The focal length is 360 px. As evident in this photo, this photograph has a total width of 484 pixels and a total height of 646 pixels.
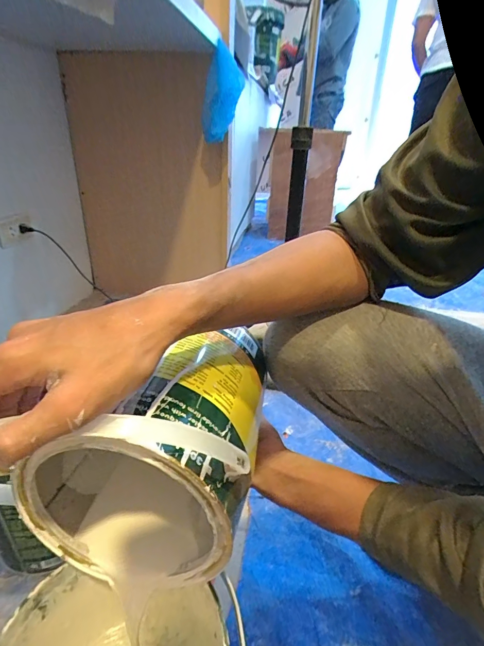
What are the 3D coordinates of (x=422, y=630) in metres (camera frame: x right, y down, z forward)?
(0.228, 0.389, 0.454)

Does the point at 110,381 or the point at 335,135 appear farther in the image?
the point at 335,135

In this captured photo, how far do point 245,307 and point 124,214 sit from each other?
3.774 ft

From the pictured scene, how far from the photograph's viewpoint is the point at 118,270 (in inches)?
54.32

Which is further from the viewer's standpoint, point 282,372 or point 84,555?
point 282,372

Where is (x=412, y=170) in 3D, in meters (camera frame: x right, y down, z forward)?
(0.143, -0.128, 0.301)

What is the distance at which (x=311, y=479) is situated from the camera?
1.130 ft

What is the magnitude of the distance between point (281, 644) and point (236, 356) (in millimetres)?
376

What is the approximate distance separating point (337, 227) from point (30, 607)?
0.424m

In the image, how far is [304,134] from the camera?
80.8 cm

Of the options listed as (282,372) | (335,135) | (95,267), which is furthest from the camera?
(335,135)

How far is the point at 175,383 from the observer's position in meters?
0.274

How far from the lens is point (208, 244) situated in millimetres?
1371

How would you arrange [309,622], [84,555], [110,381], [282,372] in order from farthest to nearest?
[309,622] > [282,372] > [84,555] > [110,381]

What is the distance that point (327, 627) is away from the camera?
45.9cm

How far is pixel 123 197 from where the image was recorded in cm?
121.1

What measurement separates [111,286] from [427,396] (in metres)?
1.294

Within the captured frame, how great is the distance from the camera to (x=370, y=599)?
0.486 meters

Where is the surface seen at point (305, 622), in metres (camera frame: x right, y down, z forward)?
(0.081, 0.385, 0.463)

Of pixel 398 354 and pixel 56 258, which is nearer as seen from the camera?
pixel 398 354

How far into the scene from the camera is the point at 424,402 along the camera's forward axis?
1.113ft

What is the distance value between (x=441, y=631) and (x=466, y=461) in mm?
297

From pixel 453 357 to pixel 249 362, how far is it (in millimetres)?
199
